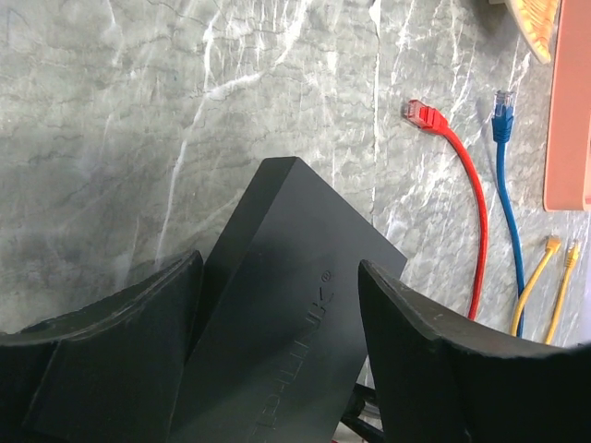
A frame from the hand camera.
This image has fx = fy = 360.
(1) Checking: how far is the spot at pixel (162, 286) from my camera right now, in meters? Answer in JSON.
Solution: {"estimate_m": 0.110}
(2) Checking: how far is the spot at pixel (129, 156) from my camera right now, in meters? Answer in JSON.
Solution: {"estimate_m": 0.132}
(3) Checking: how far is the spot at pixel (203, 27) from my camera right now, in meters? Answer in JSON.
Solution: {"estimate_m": 0.144}
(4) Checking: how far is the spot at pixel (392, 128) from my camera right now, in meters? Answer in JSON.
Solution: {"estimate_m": 0.228}
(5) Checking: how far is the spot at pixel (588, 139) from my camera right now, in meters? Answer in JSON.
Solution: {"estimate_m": 0.388}
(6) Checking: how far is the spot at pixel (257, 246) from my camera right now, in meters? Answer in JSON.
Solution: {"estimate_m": 0.140}
